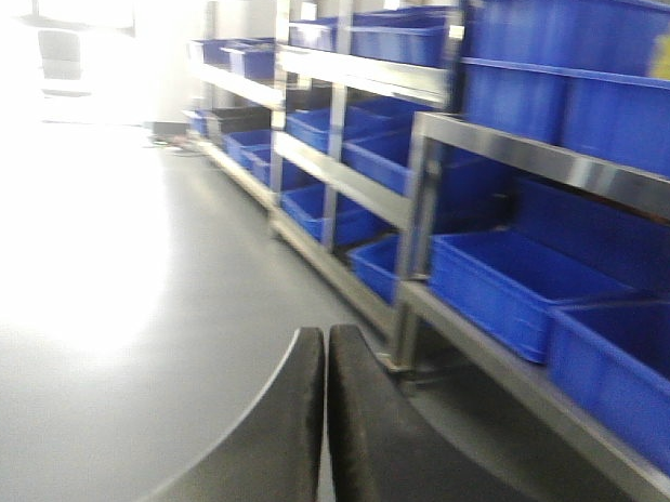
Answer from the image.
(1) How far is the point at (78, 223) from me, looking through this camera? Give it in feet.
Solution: The camera sees the point at (78, 223) at a depth of 9.3 ft.
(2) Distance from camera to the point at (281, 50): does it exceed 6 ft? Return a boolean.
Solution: True
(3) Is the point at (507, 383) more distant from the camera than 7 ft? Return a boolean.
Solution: False
